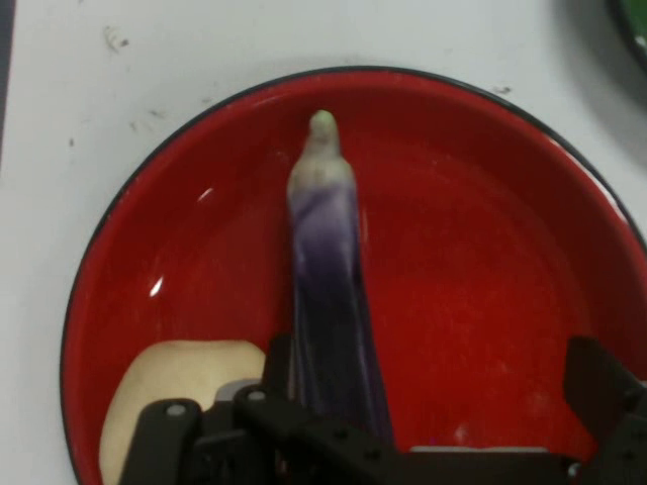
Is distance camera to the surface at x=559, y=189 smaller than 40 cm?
Yes

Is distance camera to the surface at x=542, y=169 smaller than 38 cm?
Yes

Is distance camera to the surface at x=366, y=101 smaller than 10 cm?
No

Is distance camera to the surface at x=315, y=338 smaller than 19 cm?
No

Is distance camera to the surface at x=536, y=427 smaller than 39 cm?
Yes

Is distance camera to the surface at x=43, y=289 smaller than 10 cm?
No

